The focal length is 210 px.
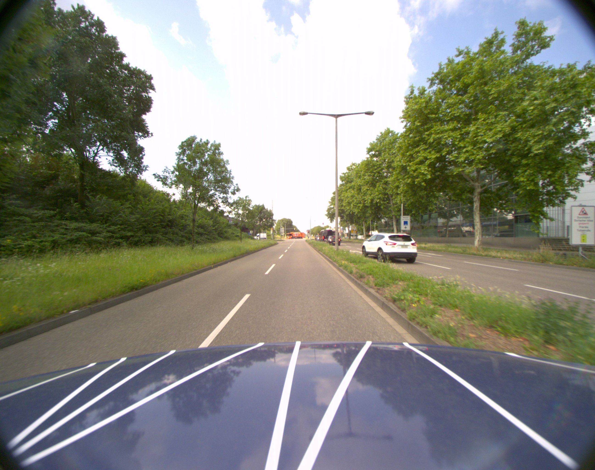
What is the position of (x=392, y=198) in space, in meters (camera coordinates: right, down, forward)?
(14.60, -5.99, 32.35)

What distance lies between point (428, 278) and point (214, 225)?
26.3 m

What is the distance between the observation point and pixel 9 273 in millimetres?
6248

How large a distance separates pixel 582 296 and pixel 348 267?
21.1ft

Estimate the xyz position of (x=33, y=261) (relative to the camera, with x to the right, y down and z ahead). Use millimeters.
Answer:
(-10996, 1017, 8673)

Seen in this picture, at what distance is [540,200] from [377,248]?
45.6 ft

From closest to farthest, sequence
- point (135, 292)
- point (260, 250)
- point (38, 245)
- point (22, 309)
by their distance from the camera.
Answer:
1. point (22, 309)
2. point (135, 292)
3. point (38, 245)
4. point (260, 250)

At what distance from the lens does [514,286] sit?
6.76m

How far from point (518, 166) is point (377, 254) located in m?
12.8

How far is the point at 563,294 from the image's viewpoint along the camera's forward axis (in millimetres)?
5992

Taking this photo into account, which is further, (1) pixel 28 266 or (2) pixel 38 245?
(2) pixel 38 245

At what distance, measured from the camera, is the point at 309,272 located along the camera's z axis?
950 cm

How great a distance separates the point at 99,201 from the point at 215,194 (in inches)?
282

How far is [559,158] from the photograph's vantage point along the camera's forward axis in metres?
11.1

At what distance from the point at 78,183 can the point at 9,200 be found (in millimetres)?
3162

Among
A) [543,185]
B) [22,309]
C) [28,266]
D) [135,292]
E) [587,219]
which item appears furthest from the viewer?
[543,185]

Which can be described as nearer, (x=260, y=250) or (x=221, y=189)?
(x=221, y=189)

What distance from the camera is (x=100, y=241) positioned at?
12.3 m

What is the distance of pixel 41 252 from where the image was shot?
9181 millimetres

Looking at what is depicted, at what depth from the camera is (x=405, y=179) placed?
17.2m

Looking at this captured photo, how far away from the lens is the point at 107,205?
16102 mm

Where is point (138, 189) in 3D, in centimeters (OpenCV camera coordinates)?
(-1560, -459, 2028)

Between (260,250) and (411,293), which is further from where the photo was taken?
(260,250)
